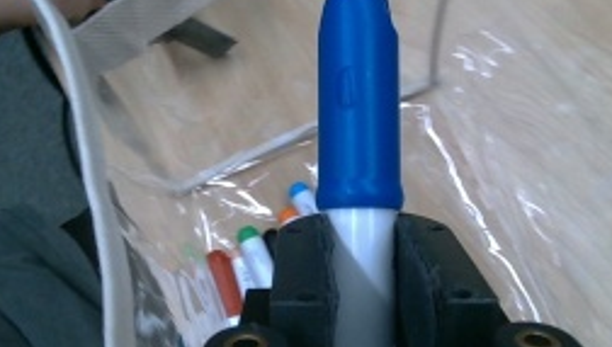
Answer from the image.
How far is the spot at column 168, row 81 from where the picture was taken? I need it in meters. 0.415 meters.
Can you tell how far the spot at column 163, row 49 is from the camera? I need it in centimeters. 42.7 centimeters.
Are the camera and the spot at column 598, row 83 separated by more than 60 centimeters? No.
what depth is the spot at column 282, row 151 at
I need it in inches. 14.8 inches.
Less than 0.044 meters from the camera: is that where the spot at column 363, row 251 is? No.
